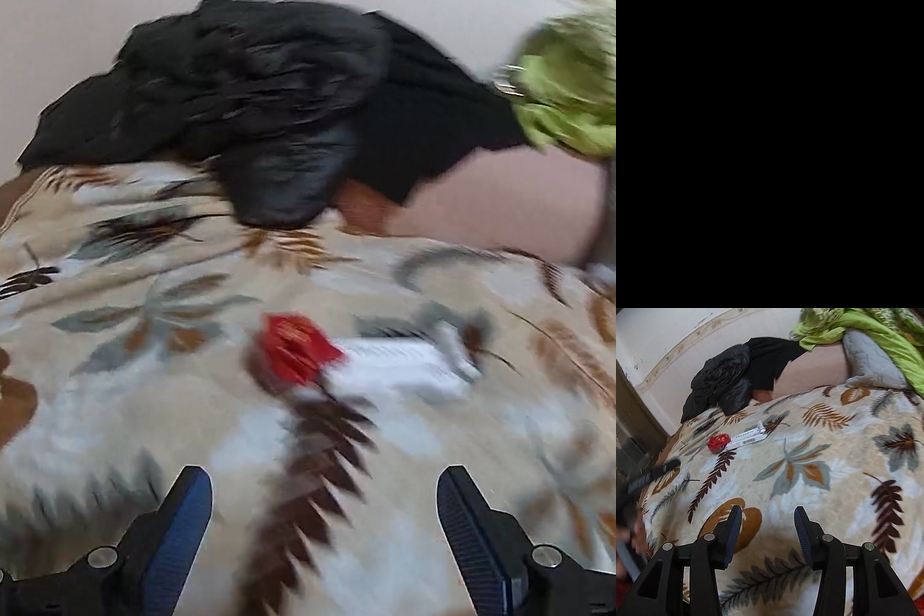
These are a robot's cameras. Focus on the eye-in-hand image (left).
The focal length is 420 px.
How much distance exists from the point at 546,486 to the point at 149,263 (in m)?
0.391

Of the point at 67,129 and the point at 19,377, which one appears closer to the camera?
the point at 19,377

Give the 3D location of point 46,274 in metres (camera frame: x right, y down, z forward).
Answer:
(-0.259, -0.041, 0.357)

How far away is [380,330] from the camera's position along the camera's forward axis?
37.2 cm

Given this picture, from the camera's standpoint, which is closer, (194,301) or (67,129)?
(194,301)

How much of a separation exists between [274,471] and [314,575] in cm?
7.0

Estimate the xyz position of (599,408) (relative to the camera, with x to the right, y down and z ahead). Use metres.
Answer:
(0.276, 0.086, 0.317)

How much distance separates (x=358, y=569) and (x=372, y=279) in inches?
12.06

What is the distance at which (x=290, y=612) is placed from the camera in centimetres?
16.9

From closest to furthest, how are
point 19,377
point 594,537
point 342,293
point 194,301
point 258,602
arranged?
point 258,602 < point 594,537 < point 19,377 < point 194,301 < point 342,293

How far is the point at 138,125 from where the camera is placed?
0.480 meters

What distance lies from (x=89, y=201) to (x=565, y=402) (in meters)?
0.559

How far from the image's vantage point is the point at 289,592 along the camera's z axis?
0.178 meters

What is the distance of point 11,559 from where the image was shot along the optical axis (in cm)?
15.6

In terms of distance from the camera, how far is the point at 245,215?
47.9 cm

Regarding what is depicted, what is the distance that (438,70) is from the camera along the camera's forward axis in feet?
1.926

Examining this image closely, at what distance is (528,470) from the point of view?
0.259 meters

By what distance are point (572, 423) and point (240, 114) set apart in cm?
48.4

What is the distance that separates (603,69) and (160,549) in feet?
2.600

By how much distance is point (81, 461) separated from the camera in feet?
0.708

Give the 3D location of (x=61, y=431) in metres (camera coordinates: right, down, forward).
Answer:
(-0.163, 0.075, 0.232)

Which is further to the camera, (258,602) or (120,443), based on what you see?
(120,443)

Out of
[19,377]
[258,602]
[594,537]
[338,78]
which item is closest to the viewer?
[258,602]
